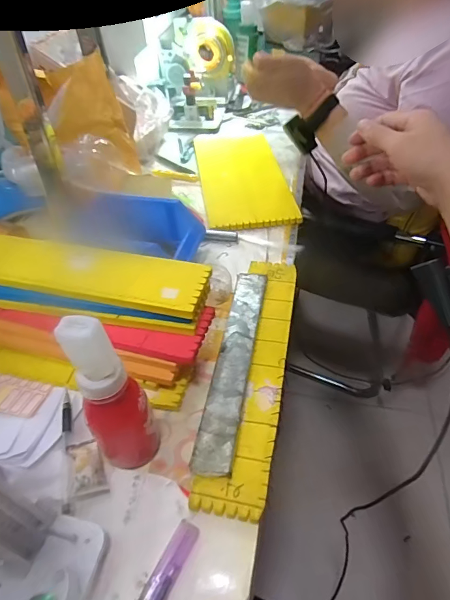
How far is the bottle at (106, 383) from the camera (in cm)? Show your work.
Edge pixels: (80, 315), (138, 468)
True size ≈ 14.0 cm
Apparent size = √((138 - 80)² + (468 - 315)²) = 164 px
Focal length ≈ 390 px
Distance = focal length × true size / apparent size = 390 × 14.0 / 164 = 33.3 cm
